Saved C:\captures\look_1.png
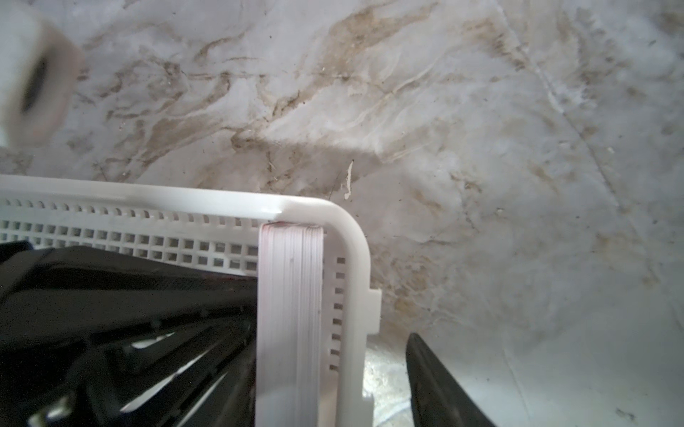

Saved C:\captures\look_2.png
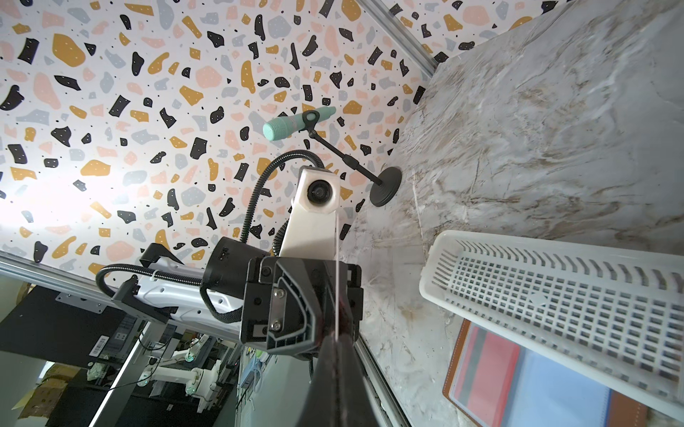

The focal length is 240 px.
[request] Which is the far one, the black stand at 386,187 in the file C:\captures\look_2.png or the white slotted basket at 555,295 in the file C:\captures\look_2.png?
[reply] The black stand.
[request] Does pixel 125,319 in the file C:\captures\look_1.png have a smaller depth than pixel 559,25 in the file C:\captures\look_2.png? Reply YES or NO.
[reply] YES.
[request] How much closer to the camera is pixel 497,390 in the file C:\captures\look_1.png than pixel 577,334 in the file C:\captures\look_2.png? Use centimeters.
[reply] 12.2cm.
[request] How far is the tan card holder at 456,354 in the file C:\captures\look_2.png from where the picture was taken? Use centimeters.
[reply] 32.1cm.
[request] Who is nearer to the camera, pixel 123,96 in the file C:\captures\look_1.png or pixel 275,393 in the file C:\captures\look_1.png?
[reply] Pixel 275,393 in the file C:\captures\look_1.png.
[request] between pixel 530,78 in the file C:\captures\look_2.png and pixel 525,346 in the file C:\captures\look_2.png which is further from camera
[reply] Pixel 530,78 in the file C:\captures\look_2.png.
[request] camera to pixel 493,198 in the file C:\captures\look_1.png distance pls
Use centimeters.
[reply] 11.6cm.
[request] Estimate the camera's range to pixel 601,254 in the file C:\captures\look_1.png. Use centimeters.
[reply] 10.8cm.
